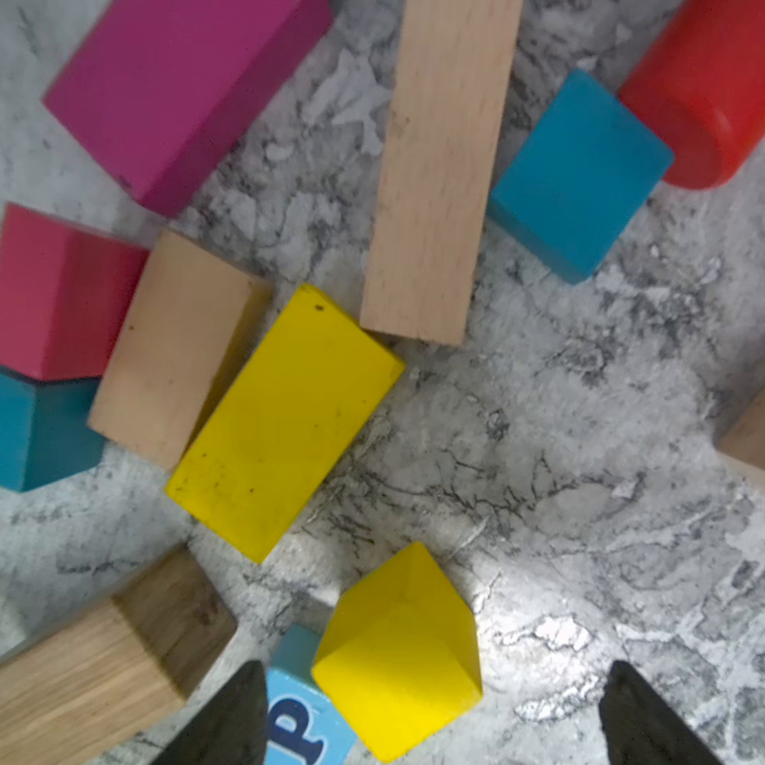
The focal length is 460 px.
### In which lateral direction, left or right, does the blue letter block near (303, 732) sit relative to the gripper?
left

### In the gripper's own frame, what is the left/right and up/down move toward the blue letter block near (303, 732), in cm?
left: 3.2 centimetres, down: 3.2 centimetres

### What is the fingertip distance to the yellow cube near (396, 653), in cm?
about 1.0 centimetres

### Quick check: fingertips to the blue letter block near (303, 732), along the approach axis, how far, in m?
about 0.010 metres

